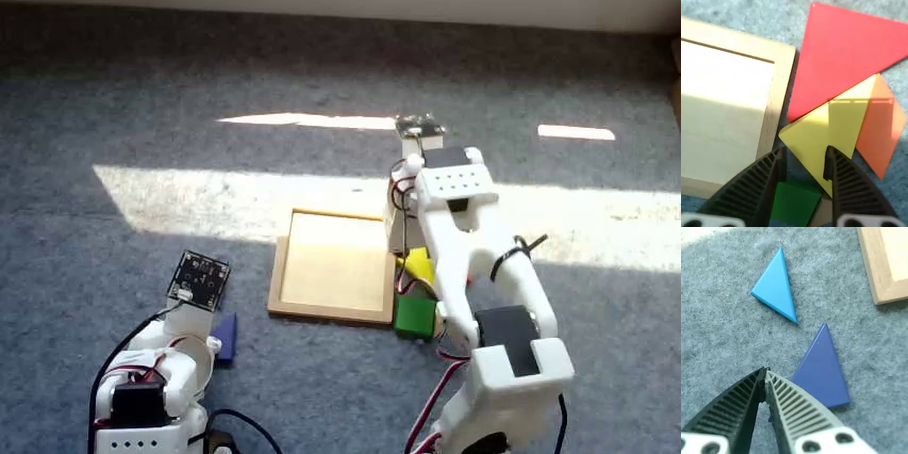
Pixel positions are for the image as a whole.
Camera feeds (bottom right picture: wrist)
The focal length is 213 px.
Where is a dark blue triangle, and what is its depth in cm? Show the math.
Pixel: (820, 369)
Edge pixels: (792, 377), (839, 362)
Size in pixels = √((839 − 792)² + (377 − 362)²) = 49 px
Real size ≈ 2.7 cm
Depth = focal length × real size ÷ size in pixels = 213 × 2.7 ÷ 49 = 11.7 cm
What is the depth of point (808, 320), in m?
0.13
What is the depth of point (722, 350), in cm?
14.2
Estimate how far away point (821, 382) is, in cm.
11.9
